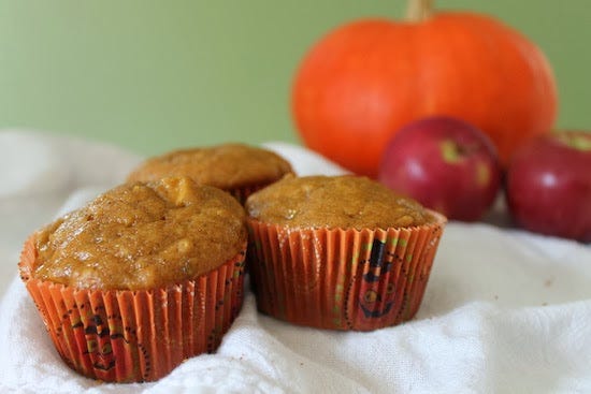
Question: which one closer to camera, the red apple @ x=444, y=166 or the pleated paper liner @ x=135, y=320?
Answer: The pleated paper liner.

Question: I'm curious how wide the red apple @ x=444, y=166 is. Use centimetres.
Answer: 5.8 centimeters.

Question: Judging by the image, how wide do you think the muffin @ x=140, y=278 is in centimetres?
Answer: 7.4 centimeters.

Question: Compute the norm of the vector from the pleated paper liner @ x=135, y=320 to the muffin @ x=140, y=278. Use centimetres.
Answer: 1.5 centimeters.

